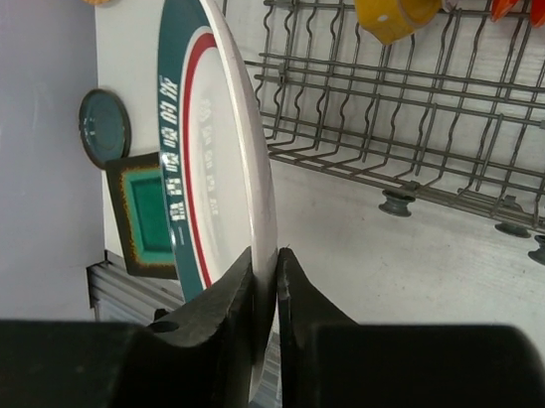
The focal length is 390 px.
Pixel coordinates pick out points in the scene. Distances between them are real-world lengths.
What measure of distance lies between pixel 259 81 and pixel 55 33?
1.364 feet

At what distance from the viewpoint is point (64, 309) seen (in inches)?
31.28

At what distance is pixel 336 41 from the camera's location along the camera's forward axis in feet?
1.372

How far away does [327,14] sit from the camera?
1.389 ft

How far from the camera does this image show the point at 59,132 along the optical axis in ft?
2.330

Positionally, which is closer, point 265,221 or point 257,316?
point 257,316

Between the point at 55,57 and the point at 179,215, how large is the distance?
0.575 m

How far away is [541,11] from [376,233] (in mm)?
257

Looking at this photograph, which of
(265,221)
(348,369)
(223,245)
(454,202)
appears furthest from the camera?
(454,202)

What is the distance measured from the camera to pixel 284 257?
127 mm

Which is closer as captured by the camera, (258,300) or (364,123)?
(258,300)

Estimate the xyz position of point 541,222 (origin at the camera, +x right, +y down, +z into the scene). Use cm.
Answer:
(19.7, 1.4, 27.5)

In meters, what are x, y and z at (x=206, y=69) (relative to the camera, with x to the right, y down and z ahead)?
(-0.035, -0.072, 0.212)

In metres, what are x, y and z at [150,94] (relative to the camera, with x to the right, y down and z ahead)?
(-0.191, -0.171, 0.620)

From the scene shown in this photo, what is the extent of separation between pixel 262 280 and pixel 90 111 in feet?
2.329

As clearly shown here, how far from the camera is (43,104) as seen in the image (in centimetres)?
67.8

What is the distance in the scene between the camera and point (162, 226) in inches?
25.44

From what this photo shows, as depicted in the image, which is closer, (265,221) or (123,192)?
(265,221)

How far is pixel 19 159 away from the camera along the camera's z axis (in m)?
0.667

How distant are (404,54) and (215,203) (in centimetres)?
27.0

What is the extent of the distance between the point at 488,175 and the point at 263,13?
31.6cm

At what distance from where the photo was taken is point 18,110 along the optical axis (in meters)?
0.650

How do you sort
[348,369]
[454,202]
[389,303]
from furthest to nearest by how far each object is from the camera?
1. [389,303]
2. [454,202]
3. [348,369]
